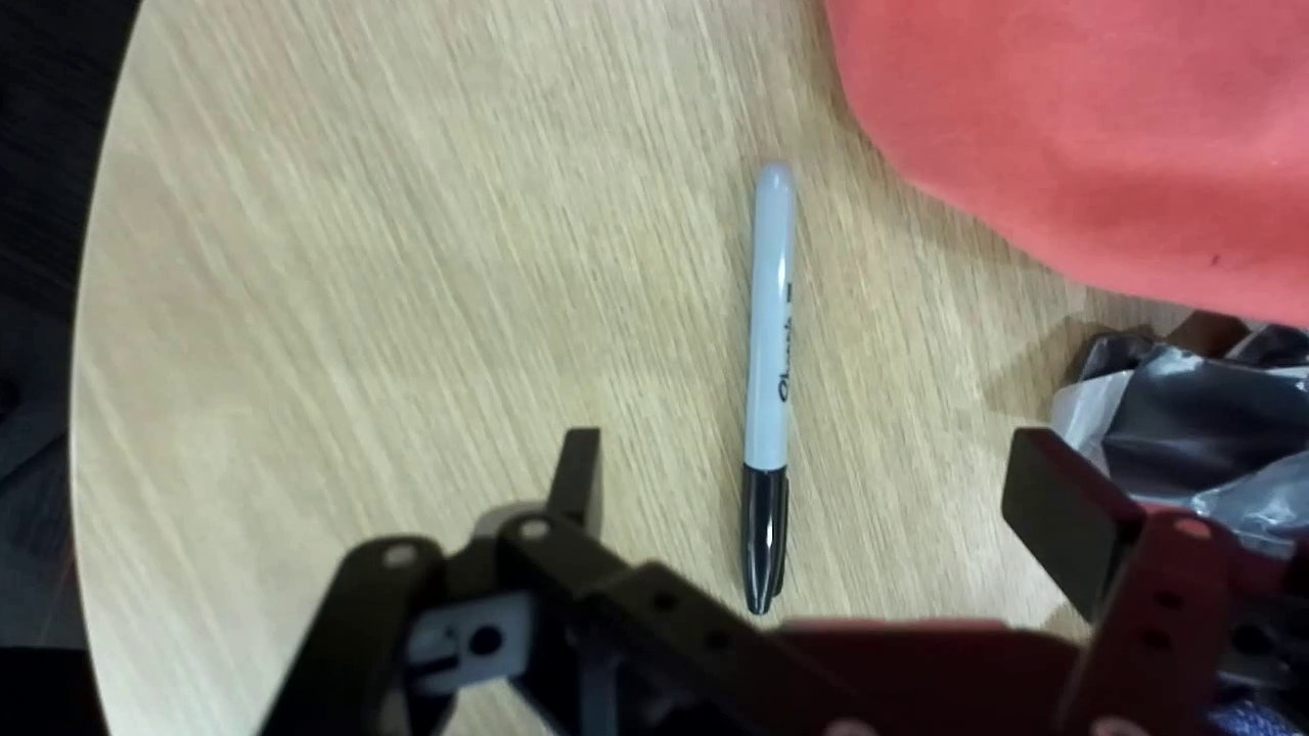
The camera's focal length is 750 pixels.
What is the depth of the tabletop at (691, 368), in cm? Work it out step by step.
Actual size ≈ 28.1 cm
Edge pixels: (75, 368), (1065, 368)
Apparent size = 1065 - 75 = 990 px
Distance from the camera = focal length * actual size / apparent size = 750 * 28.1 / 990 = 21.3 cm
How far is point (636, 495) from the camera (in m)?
0.220
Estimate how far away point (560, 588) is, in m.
0.099
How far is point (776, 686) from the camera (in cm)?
7.5
